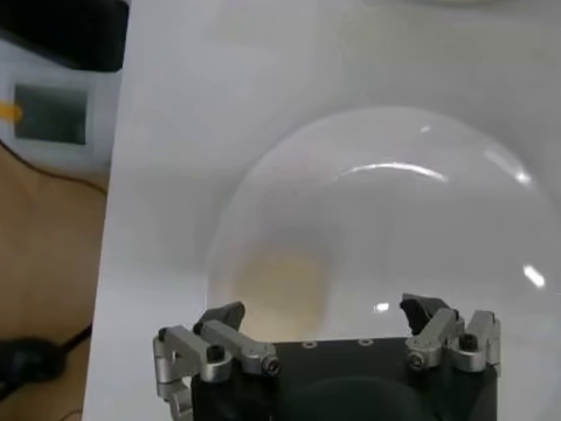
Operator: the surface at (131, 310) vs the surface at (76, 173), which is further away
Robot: The surface at (76, 173)
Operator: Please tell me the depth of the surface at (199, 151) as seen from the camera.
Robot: 35.6 cm
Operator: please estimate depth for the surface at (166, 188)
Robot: 35.5 cm
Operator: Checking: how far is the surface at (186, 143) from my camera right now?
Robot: 35.7 cm
